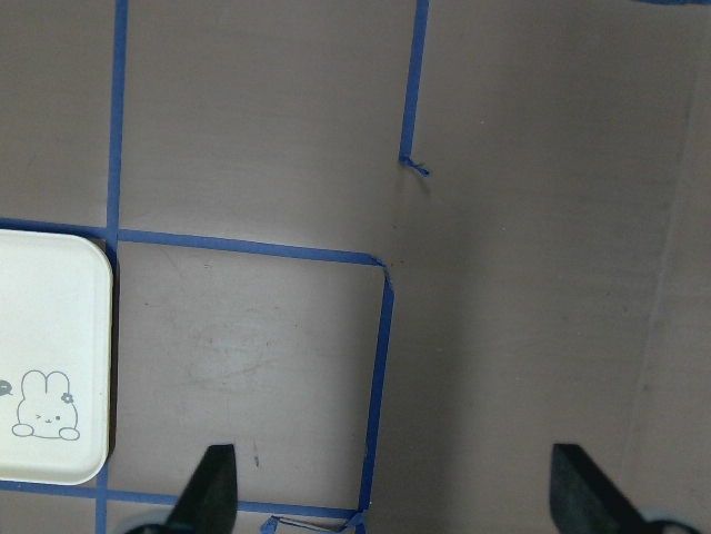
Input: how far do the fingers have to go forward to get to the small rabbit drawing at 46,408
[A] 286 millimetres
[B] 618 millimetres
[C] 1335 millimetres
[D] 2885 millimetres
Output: A
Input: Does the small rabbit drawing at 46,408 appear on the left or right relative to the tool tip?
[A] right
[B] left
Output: B
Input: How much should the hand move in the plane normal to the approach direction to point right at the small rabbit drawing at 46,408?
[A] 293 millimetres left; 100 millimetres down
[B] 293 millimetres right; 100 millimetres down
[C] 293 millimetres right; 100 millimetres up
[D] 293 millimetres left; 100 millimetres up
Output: A
